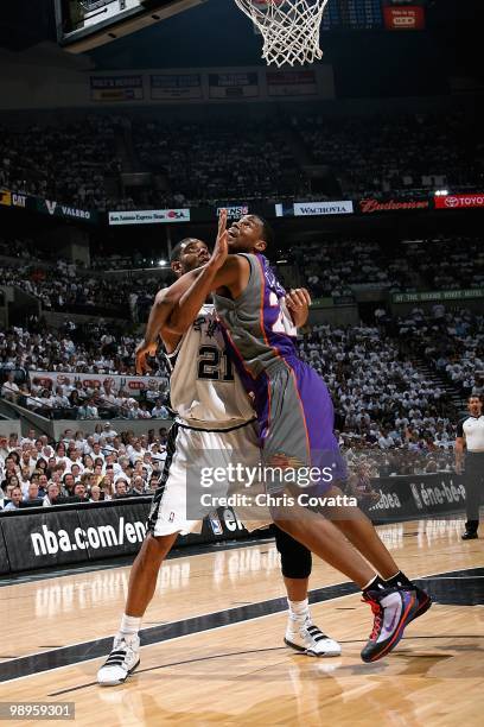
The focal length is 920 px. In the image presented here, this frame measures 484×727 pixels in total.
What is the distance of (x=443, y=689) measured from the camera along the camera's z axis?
11.6 ft

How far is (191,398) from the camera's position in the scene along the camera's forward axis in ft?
14.8

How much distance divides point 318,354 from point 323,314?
5208 millimetres

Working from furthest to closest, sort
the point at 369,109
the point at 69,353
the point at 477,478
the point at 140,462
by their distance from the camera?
the point at 369,109 → the point at 69,353 → the point at 140,462 → the point at 477,478

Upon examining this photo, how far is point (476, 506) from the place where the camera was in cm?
1116

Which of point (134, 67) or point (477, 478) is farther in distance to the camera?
point (134, 67)

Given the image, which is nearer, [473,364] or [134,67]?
[473,364]

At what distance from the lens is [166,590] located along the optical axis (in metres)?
7.81

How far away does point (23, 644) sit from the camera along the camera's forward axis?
549cm

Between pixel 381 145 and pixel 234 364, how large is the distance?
3394cm

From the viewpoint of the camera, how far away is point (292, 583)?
4699mm

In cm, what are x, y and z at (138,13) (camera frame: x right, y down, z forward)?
(-87, -293, 773)

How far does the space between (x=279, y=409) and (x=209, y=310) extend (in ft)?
2.37

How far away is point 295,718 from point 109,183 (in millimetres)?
32594

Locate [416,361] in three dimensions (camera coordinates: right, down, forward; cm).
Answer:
(556, -6, 2928)

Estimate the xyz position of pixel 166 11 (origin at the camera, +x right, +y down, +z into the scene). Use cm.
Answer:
(-63, -293, 768)

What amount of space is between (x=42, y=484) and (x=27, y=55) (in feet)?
88.0

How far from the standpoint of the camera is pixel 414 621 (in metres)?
5.25

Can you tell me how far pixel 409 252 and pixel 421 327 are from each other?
5824 mm

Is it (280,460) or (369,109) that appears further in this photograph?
(369,109)

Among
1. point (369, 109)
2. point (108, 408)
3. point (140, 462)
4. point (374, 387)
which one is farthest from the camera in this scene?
point (369, 109)

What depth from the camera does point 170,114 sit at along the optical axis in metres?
37.4

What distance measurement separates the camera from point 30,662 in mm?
4801
